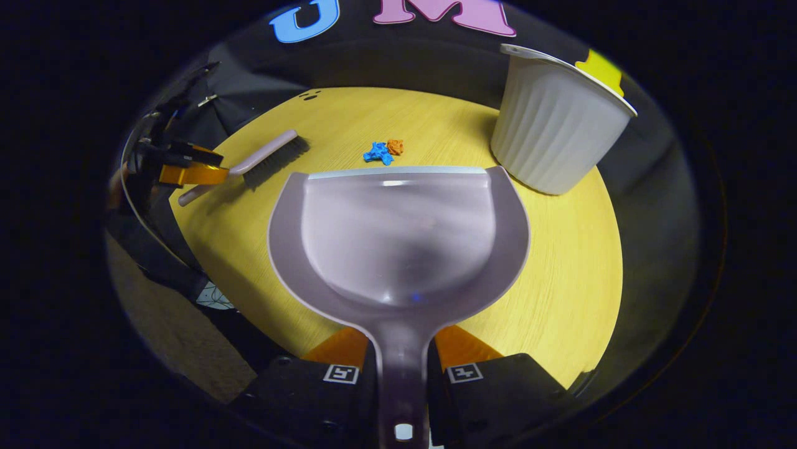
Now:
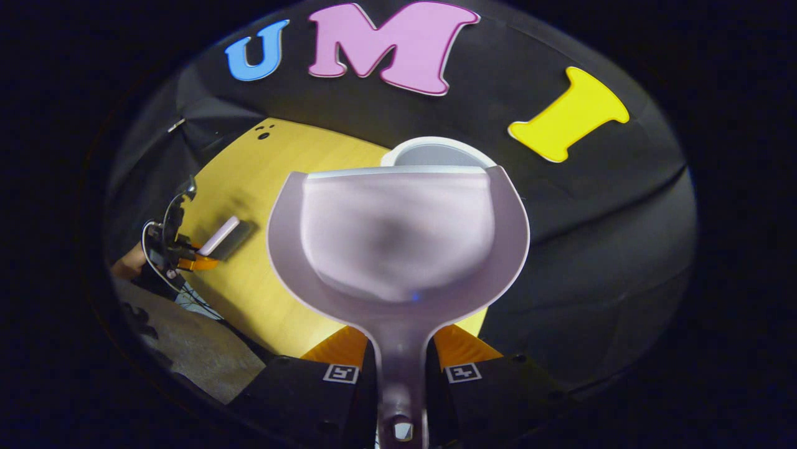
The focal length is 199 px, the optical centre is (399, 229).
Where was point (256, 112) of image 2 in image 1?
[298, 84]
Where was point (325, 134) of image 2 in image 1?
[382, 90]
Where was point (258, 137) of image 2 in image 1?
[302, 99]
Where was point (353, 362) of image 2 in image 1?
on the gripper
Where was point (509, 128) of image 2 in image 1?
[576, 66]
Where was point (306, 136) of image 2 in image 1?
[360, 92]
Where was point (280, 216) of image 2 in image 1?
moved
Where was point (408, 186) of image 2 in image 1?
moved
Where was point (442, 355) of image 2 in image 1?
on the gripper
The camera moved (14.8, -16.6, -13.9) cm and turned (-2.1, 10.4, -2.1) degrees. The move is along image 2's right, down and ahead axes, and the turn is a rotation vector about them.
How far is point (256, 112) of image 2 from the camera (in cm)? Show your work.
Same point in image 1: (298, 84)
Lens distortion: too large to triangulate
Depth by eye ≈ 61.0 cm
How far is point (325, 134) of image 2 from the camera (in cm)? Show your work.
Same point in image 1: (382, 90)
Lens distortion: too large to triangulate
Depth by eye ≈ 64.1 cm
